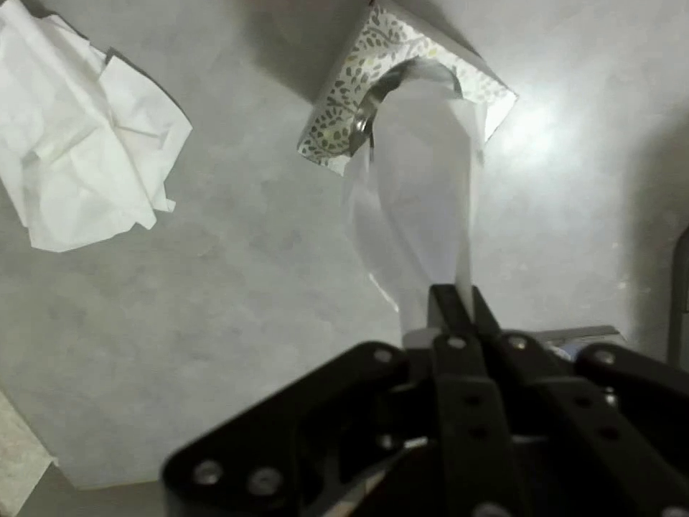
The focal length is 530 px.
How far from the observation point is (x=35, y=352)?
690 mm

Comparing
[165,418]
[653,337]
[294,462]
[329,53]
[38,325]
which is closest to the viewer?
[294,462]

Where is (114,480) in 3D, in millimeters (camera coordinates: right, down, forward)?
(-346, 334, 808)

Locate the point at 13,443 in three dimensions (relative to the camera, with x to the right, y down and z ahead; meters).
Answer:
(-1.252, 0.702, 2.049)

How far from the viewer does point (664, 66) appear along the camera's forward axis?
45.1 cm

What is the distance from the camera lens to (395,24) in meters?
0.32

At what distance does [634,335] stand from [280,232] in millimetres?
423

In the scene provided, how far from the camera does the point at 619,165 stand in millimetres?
498

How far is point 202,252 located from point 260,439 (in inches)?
20.39

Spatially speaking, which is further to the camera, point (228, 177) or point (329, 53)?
point (228, 177)

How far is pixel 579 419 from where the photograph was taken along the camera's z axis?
0.296 feet

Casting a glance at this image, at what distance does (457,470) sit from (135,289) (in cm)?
60.5

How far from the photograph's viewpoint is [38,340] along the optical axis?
0.68 meters

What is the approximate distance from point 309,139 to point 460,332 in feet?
0.88

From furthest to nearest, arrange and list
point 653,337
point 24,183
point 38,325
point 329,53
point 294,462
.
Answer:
point 38,325 → point 653,337 → point 24,183 → point 329,53 → point 294,462

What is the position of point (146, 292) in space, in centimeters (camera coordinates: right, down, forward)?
(-23.1, 4.0, 62.6)

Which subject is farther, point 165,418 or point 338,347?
point 165,418

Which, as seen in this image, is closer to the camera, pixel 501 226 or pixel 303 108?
pixel 303 108

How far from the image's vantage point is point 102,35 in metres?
0.48

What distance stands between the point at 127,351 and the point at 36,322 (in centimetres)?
11.3

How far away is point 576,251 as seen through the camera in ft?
1.80

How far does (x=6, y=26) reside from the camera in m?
0.45

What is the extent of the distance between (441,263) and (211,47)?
1.285ft
